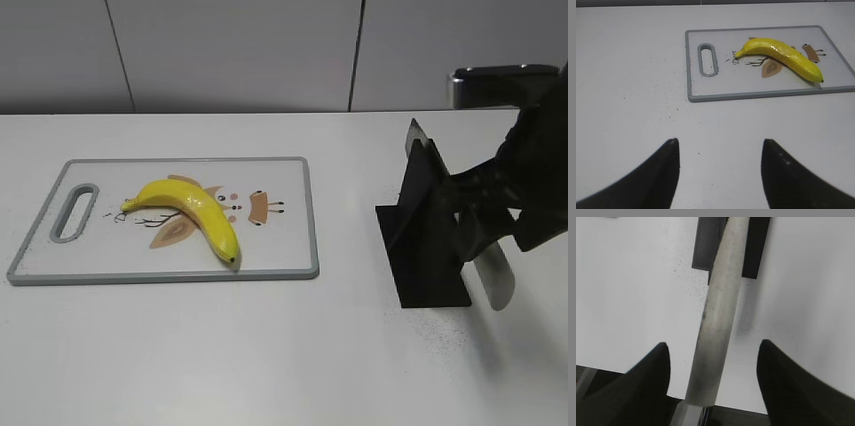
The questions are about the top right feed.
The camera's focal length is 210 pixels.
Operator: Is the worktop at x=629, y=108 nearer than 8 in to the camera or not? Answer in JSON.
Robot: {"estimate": false}
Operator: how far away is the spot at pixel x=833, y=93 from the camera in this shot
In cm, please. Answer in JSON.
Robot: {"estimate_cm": 43.6}
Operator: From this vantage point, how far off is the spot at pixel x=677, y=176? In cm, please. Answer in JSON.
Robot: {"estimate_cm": 11.6}
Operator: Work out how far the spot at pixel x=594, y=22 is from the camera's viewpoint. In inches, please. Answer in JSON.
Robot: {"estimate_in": 23.3}
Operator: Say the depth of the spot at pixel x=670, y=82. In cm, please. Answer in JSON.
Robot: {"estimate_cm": 45.1}
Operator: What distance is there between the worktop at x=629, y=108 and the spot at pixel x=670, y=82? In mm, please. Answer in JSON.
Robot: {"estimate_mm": 98}
